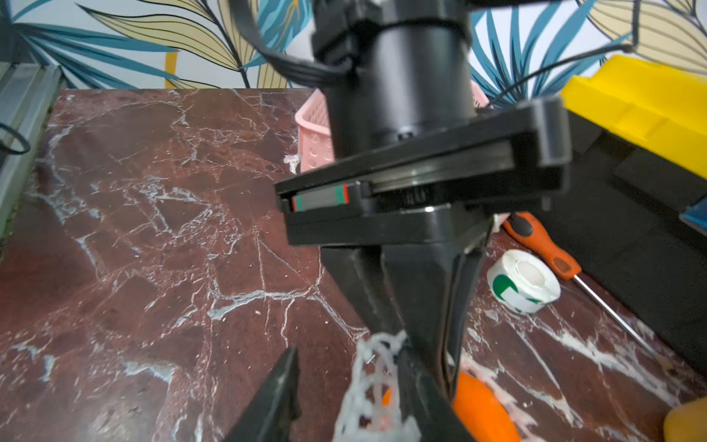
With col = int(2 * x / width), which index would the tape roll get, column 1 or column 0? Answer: column 1
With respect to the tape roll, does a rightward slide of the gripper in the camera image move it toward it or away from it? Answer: toward it
